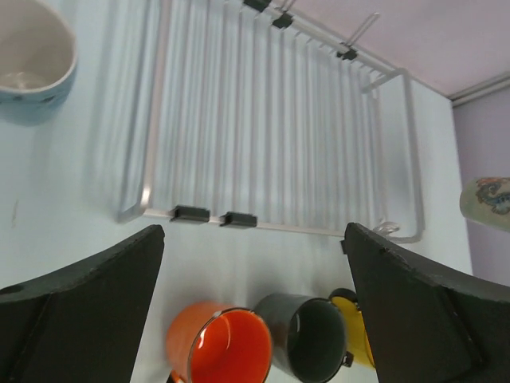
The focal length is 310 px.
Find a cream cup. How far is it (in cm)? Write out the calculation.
Position in the image: (486, 203)
Endpoints: (484, 177), (484, 225)
Size in pixels = 225 - 177 = 48 px
Actual size: about 7.6 cm
Depth = focal length * actual size / size in pixels = 310 * 7.6 / 48 = 49.1 cm
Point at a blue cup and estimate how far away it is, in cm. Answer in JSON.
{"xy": [32, 65], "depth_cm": 30.4}
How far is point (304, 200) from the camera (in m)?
0.48
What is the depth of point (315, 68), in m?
0.54
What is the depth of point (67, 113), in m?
0.32
